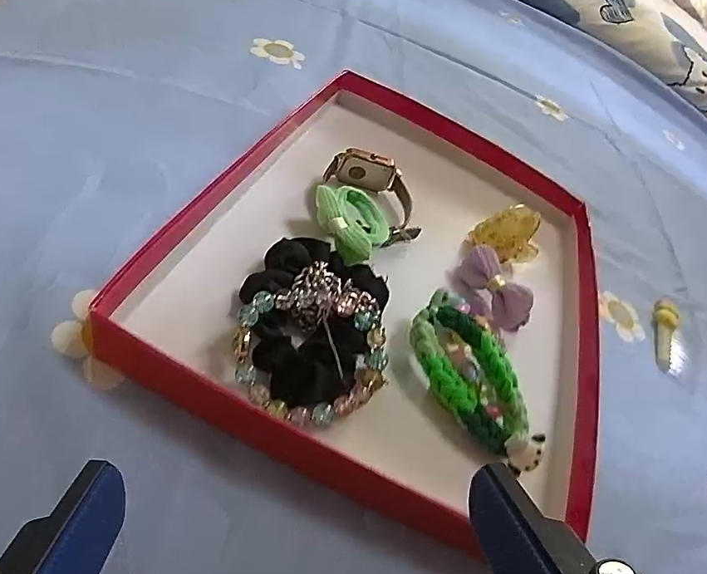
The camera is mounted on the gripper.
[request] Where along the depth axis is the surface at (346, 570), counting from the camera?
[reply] 165 mm
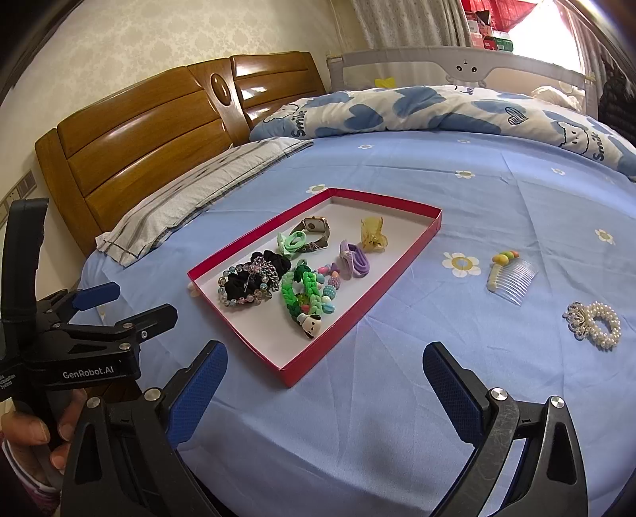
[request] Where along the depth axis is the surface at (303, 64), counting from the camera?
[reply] 1237 mm
